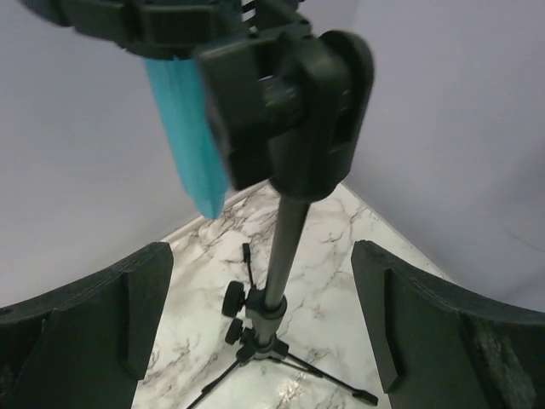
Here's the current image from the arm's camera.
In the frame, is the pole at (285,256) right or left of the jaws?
right

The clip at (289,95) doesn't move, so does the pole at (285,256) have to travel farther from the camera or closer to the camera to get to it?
closer

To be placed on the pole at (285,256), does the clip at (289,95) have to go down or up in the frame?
down

